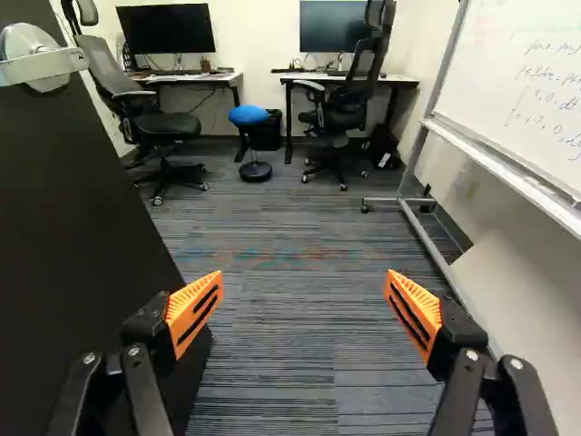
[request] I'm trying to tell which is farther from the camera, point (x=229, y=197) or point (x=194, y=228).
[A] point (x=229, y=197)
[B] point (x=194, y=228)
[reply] A
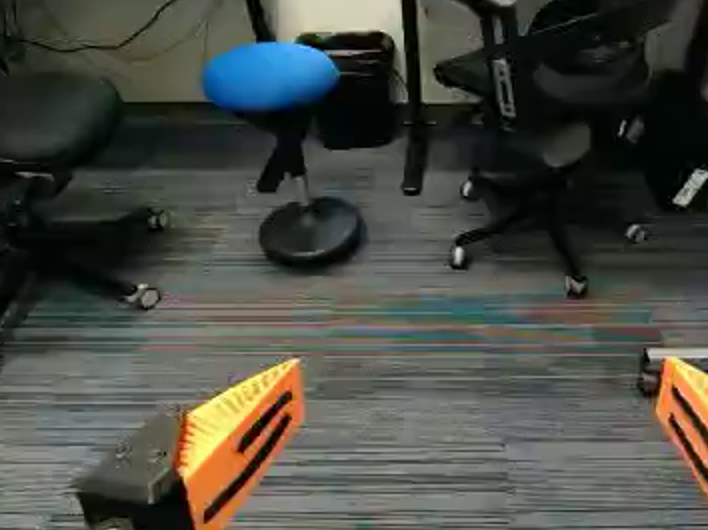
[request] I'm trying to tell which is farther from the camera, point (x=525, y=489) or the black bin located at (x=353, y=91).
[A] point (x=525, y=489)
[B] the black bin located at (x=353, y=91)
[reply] B
